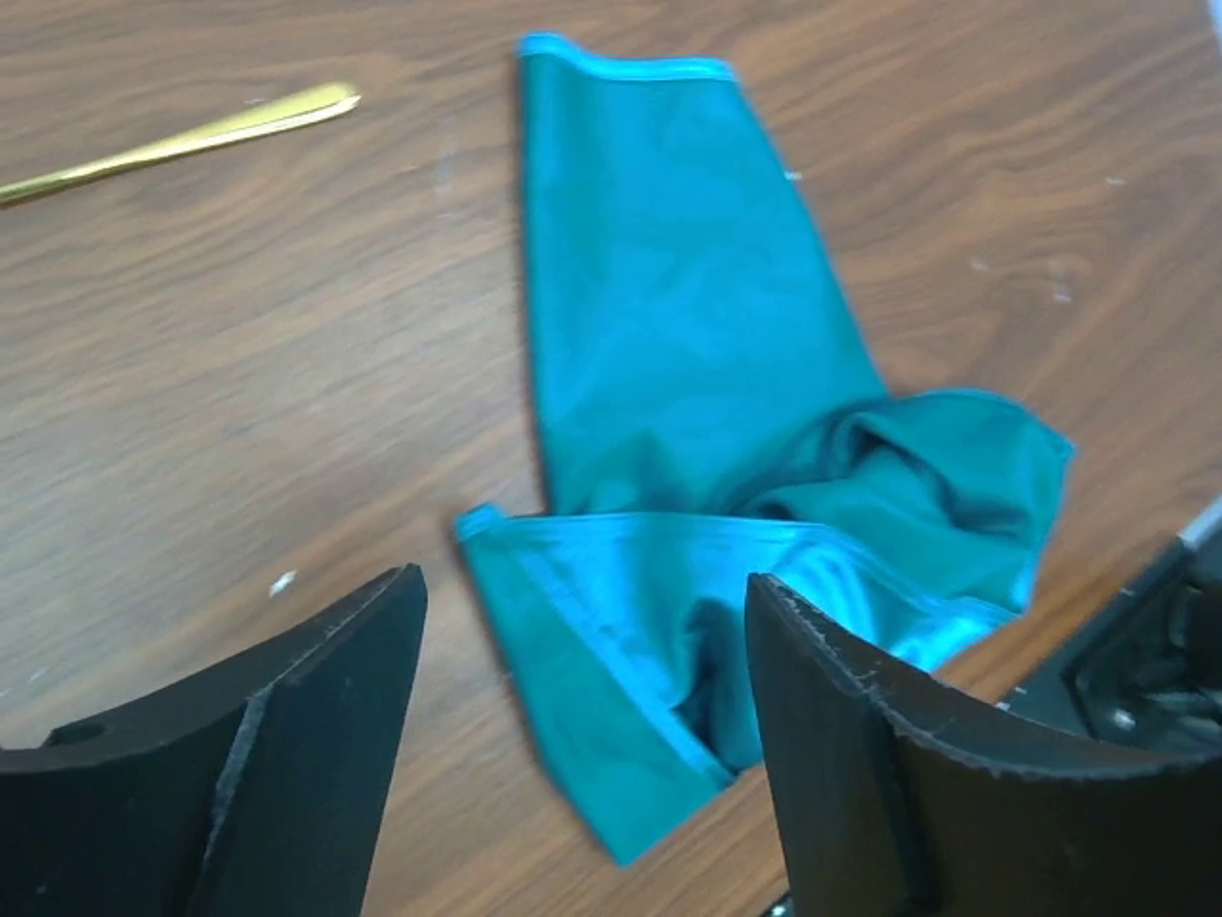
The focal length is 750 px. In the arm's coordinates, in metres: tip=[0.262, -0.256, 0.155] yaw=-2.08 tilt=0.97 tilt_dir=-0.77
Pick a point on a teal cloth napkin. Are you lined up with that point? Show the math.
Teal cloth napkin: pixel (728, 440)
Spot straight below the gripper: (464, 557)
Gap right in the picture ≈ 0.108 m
Gap up in the picture ≈ 0.048 m
Picture right, in the arm's axes = (cos(yaw), sin(yaw)) = (cos(-2.08), sin(-2.08)) = (-0.487, -0.873)
Picture up, in the arm's axes = (-sin(yaw), cos(yaw)) = (0.873, -0.487)
Move = gap right × picture right + gap up × picture up = 0.108 × (-0.487, -0.873) + 0.048 × (0.873, -0.487) = (-0.011, -0.118) m
New position = tip + move = (0.262, -0.256) + (-0.011, -0.118) = (0.251, -0.374) m
Distance to move = √((-0.011)² + (-0.118)²) = 0.119 m
Lined up (within 0.02 m)? 0.119 ≥ 0.02, so no
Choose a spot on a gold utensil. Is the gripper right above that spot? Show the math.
Gold utensil: pixel (319, 104)
Spot straight below the gripper: (464, 557)
Gap right in the picture ≈ -0.055 m
Gap up in the picture ≈ 0.163 m
Picture right, in the arm's axes = (cos(yaw), sin(yaw)) = (cos(-2.08), sin(-2.08)) = (-0.487, -0.873)
Picture up, in the arm's axes = (-sin(yaw), cos(yaw)) = (0.873, -0.487)
Move = gap right × picture right + gap up × picture up = -0.055 × (-0.487, -0.873) + 0.163 × (0.873, -0.487) = (0.169, -0.031) m
New position = tip + move = (0.262, -0.256) + (0.169, -0.031) = (0.431, -0.287) m
Distance to move = √(0.169² + (-0.031)²) = 0.172 m
Lined up (within 0.02 m)? 0.172 ≥ 0.02, so no
